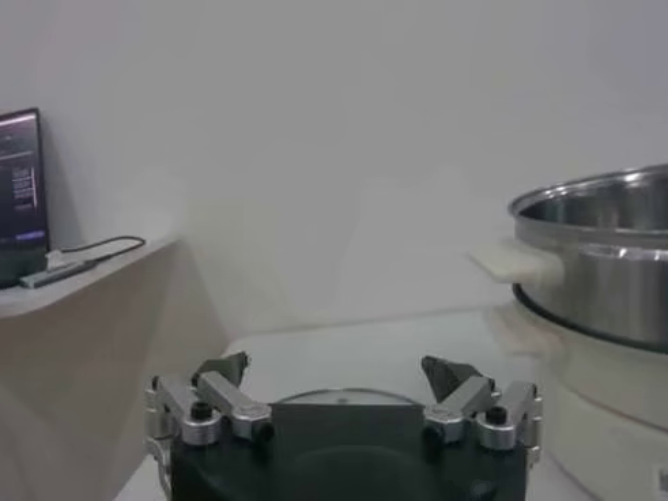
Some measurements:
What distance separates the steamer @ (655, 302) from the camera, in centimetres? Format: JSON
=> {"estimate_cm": 26.3}
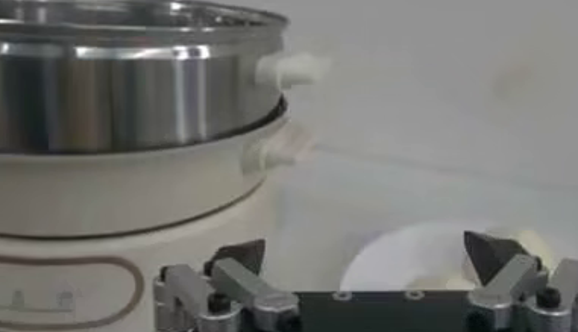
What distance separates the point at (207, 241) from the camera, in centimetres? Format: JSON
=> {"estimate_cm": 37.3}
